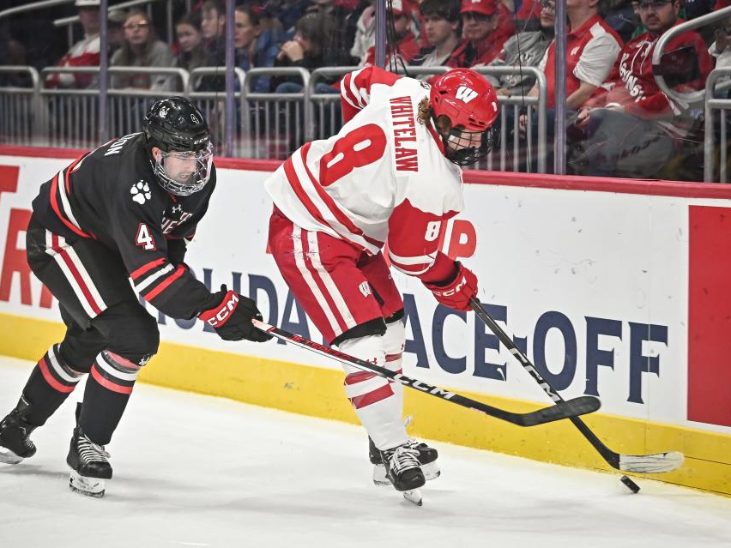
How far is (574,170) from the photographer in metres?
8.85

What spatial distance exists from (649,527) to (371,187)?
4.16 feet

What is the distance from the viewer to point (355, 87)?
7.85 m

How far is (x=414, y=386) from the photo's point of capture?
7.42m

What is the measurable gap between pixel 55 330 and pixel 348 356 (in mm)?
4652

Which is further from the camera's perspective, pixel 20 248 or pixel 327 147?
pixel 20 248

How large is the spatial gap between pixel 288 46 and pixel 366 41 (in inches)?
27.1

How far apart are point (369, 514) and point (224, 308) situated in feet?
2.68

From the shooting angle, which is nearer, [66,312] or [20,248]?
[66,312]

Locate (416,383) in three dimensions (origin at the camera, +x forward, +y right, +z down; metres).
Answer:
(7.41, 0.15, 0.33)

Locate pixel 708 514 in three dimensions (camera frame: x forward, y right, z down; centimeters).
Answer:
(738, 102, 71)

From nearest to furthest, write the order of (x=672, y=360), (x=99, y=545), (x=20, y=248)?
(x=99, y=545)
(x=672, y=360)
(x=20, y=248)

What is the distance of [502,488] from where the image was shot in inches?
316

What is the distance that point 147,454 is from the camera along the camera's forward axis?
8.78m

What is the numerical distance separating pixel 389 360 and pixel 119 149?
1.18 m

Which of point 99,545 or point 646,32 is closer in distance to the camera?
point 99,545

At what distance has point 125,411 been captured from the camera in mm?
10105

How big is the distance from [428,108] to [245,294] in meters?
3.43

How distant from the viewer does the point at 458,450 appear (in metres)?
8.96

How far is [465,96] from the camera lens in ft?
22.8

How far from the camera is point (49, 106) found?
12.5 m

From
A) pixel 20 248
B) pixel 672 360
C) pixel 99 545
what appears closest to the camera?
pixel 99 545

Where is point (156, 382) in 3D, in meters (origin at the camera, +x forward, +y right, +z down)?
(11.14, -0.94, 0.49)
